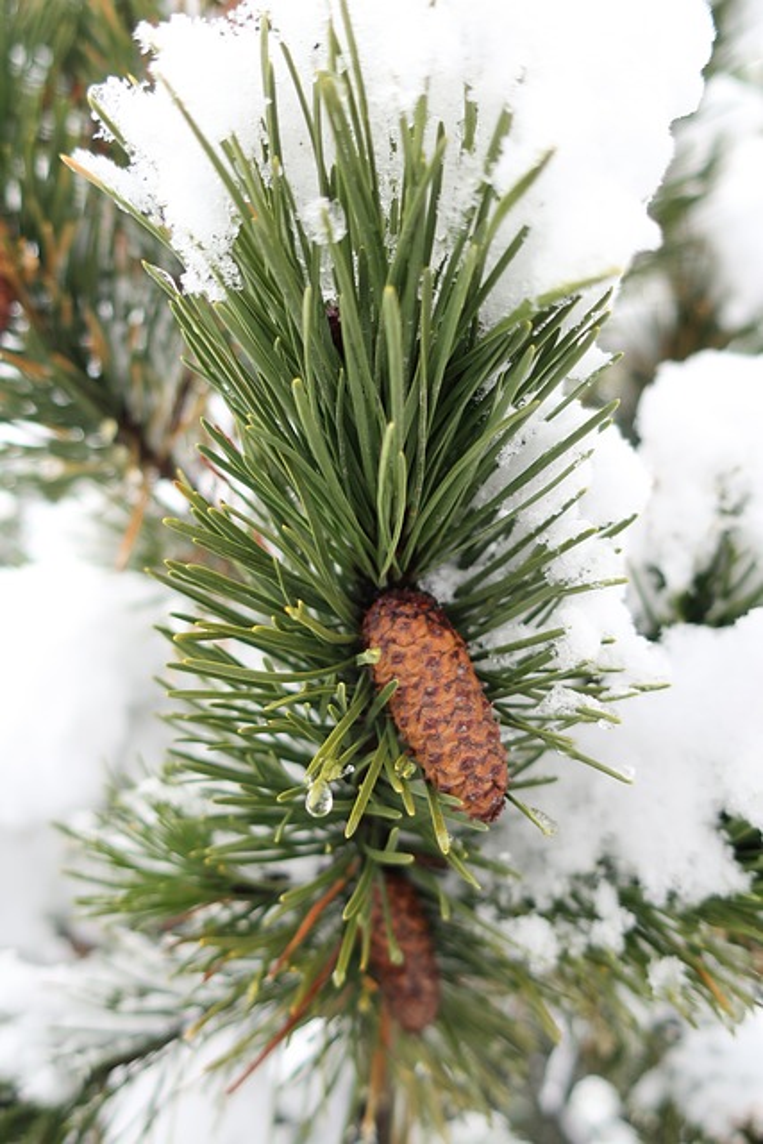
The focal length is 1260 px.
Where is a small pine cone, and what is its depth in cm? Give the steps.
Pixel: (438, 699)
Opposite edges: (388, 592), (492, 821)
Apparent size = √((492 − 388)² + (821 − 592)²) = 252 px
Physical size ≈ 4.3 cm
Distance = focal length × physical size ÷ apparent size = 1260 × 4.3 ÷ 252 = 21.5 cm
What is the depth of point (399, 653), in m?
0.217
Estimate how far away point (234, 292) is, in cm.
19.6
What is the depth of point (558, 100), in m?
0.181
